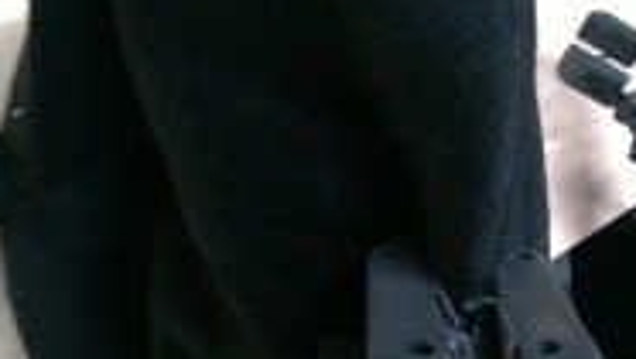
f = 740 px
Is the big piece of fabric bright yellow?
No, the fabric is black.
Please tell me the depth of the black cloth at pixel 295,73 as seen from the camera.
I'd say 12.7 cm.
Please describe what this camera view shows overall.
A large, dark piece of fabric fills most of the view, hanging or draped in soft folds. Two dark gripper jaws are at the bottom, with part of the fabric between them. Pale areas show at the sides, and another dark, jointed-looking object is partly visible at the upper right.
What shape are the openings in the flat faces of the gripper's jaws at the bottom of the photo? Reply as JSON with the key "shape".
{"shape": "round"}
